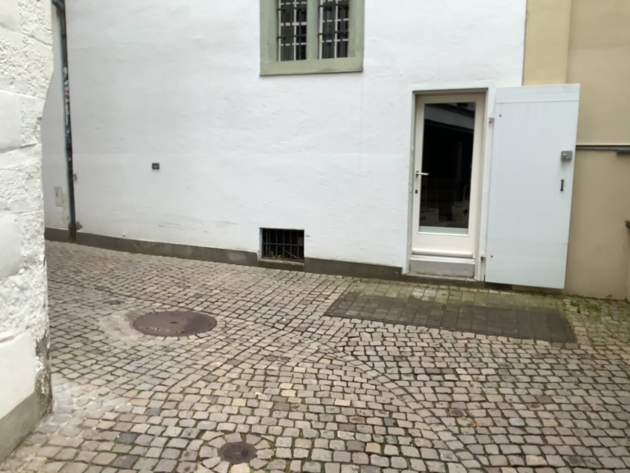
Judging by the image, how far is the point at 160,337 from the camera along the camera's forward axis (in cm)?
424

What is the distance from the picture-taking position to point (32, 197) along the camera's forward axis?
8.93 ft

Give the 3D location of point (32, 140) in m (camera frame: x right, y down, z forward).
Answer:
(-1.43, -0.50, 2.68)

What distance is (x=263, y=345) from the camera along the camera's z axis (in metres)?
4.25

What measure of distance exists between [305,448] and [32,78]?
236cm

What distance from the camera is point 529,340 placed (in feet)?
14.5

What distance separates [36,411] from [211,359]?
4.21 ft

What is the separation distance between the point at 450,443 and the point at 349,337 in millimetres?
1749

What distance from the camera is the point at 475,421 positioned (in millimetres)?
3068

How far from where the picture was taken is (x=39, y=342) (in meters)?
2.87

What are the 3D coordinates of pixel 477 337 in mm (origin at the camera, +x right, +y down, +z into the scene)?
(1446, 868, 4484)

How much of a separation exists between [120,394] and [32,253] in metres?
1.03

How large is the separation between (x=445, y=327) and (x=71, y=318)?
10.9 feet

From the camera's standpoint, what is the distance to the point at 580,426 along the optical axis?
119 inches

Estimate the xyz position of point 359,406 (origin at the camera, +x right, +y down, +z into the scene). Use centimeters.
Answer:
(31, 105, 323)

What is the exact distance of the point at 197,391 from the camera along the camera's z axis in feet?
10.9

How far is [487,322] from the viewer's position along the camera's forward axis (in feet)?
16.1
